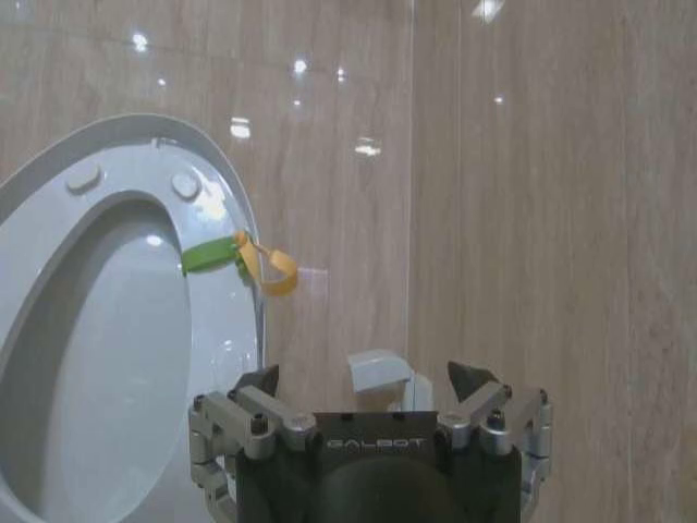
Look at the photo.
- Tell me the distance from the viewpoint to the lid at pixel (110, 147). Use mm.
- 507 mm
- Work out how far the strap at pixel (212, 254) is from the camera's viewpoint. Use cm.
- 44 cm
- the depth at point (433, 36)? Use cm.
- 72 cm
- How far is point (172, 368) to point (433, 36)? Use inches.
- 26 in
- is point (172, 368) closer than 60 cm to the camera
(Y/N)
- Y
